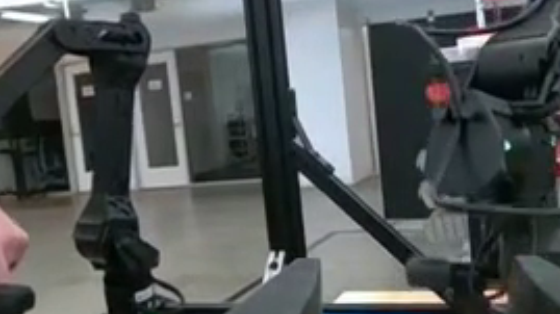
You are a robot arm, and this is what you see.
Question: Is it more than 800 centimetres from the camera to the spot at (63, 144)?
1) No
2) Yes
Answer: 1

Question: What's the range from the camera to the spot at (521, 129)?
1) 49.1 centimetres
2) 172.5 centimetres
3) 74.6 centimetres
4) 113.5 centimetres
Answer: 1

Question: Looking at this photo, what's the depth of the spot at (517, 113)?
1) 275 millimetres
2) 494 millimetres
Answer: 2

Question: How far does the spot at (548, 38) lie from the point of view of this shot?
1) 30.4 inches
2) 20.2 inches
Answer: 2

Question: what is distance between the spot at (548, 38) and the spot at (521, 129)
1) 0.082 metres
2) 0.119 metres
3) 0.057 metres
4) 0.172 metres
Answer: 1

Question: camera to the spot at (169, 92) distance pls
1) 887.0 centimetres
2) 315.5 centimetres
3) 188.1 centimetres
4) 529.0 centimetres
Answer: 4

